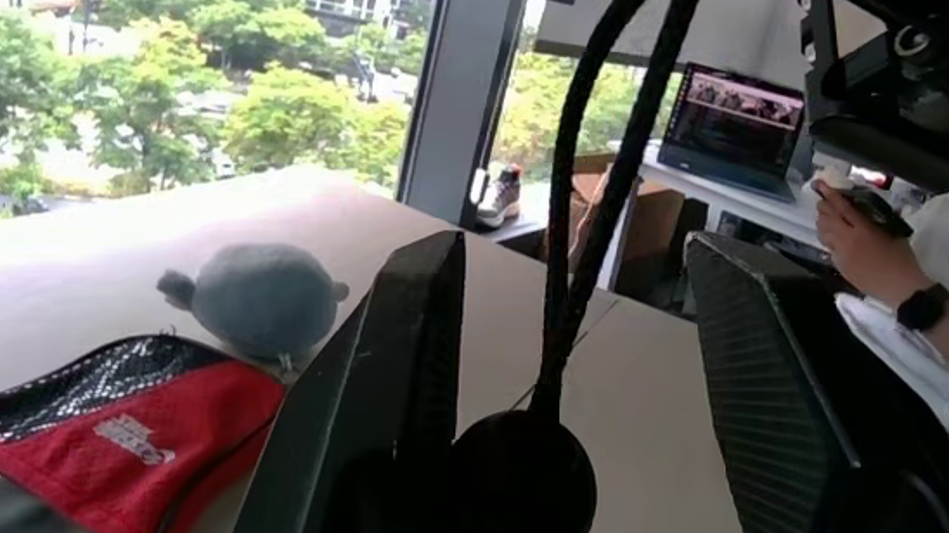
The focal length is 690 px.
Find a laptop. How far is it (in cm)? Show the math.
Position in the image: (736, 125)
Edge pixels: (672, 111), (794, 147)
Size in pixels = sqrt((794 - 672)^2 + (147 - 111)^2) = 127 px
Actual size ≈ 18.6 cm
Distance from the camera = focal length * actual size / size in pixels = 690 * 18.6 / 127 = 101.1 cm
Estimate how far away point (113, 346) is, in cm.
34.0
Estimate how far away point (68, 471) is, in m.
0.270
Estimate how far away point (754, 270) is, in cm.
8.8
